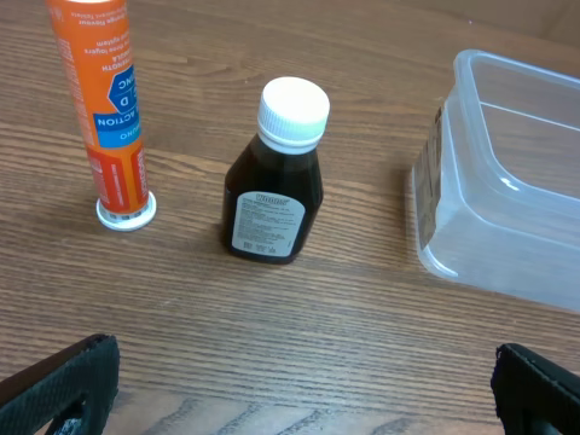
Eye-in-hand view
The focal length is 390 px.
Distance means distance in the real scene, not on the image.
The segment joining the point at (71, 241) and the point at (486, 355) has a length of 25.5 cm.
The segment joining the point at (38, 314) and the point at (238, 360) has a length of 10.3 cm.
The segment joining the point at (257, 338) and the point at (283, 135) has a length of 11.3 cm.
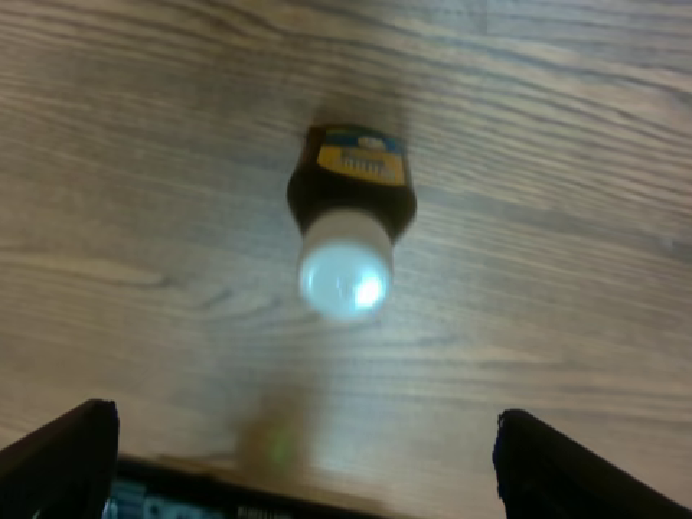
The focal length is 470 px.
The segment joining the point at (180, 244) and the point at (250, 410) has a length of 14.3 cm.
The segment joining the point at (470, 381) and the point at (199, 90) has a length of 24.1 cm.
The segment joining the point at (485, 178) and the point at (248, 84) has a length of 12.5 cm.
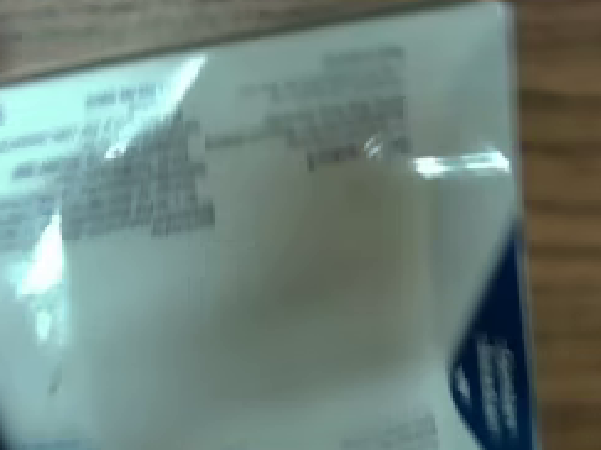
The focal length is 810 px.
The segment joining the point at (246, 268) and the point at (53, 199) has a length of 2.7 cm.
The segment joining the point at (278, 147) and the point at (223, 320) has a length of 2.5 cm.
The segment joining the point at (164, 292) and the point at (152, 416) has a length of 1.8 cm.
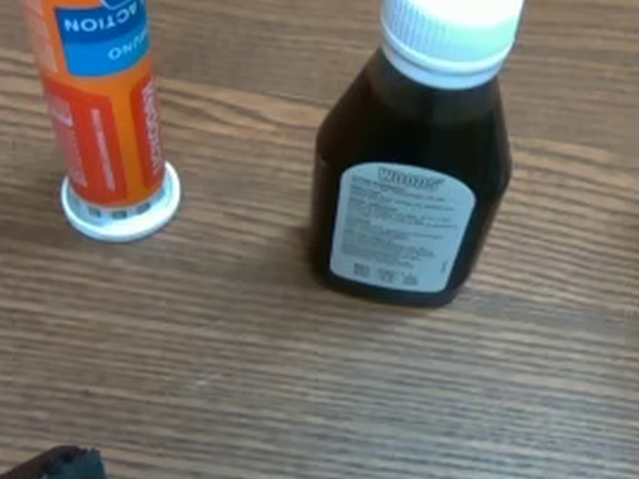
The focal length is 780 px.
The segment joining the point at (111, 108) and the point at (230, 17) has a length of 12.1 cm.
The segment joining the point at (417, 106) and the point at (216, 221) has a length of 10.0 cm.
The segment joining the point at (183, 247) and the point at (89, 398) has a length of 5.3 cm.
